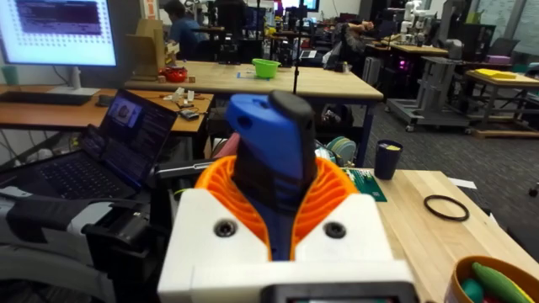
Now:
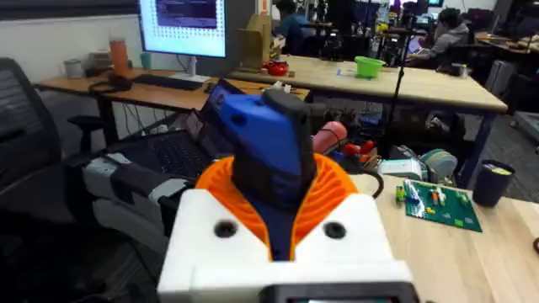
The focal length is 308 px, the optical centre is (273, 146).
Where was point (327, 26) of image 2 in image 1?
[220, 30]
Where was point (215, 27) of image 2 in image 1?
[99, 33]
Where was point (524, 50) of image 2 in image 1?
[386, 48]
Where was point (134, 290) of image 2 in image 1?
out of view
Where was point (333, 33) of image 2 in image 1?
[227, 37]
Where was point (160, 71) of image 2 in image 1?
[32, 86]
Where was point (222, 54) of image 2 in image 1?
[112, 62]
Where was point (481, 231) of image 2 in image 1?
[386, 200]
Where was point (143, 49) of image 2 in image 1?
[5, 61]
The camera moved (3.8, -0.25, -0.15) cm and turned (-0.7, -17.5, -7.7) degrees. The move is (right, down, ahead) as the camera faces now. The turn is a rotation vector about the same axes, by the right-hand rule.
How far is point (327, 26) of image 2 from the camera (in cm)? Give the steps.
In image 1: (220, 30)
Lens distortion: small
Without the rotation = (220, 30) rotated by (0.7, 17.5, 7.7) degrees = (331, 26)
Disparity in x = 331 − 327 = 4 px, too small to triangulate
Estimated depth ≈ 327.2 cm
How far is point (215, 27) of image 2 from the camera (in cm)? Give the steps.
In image 1: (99, 33)
Lens distortion: small
Without the rotation = (99, 33) rotated by (0.7, 17.5, 7.7) degrees = (222, 27)
Disparity in x = 222 − 215 = 7 px, too small to triangulate
Estimated depth ≈ 185.2 cm
